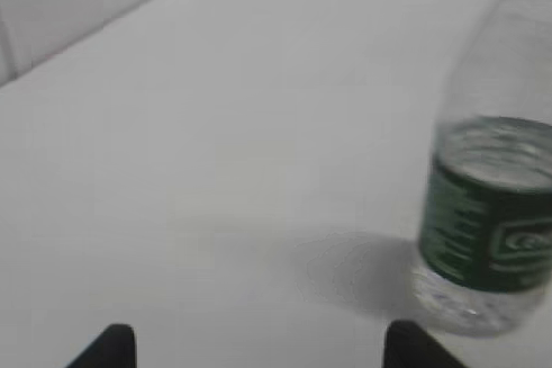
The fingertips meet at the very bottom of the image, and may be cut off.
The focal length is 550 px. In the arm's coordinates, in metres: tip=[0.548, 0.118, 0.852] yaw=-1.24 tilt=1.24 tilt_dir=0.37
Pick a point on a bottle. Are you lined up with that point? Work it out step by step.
Bottle: pixel (503, 190)
Spot straight below the gripper: below the picture
Error right in the picture ≈ 0.085 m
Error up in the picture ≈ 0.086 m
Picture right, in the arm's axes = (cos(yaw), sin(yaw)) = (cos(-1.24), sin(-1.24)) = (0.325, -0.946)
Picture up, in the arm's axes = (-sin(yaw), cos(yaw)) = (0.946, 0.325)
Move = error right * picture right + error up * picture up = 0.085 * (0.325, -0.946) + 0.086 * (0.946, 0.325) = (0.109, -0.052) m
New position = tip + move = (0.548, 0.118) + (0.109, -0.052) = (0.657, 0.066) m
Distance to move = sqrt(0.109^2 + (-0.052)^2) = 0.121 m
Lined up (within 0.02 m)? 0.121 >= 0.02, so no
